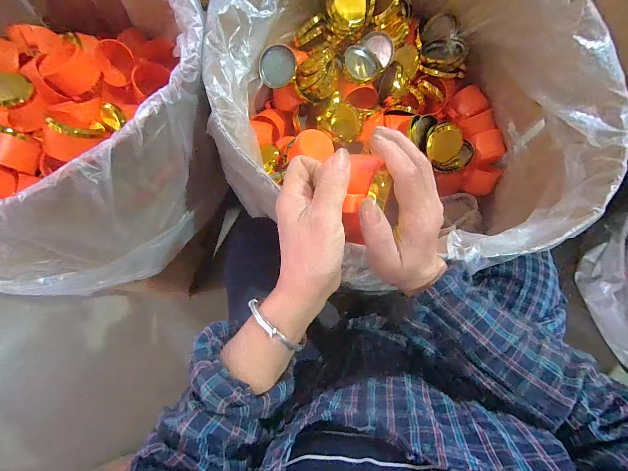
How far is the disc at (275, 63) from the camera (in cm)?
63.3
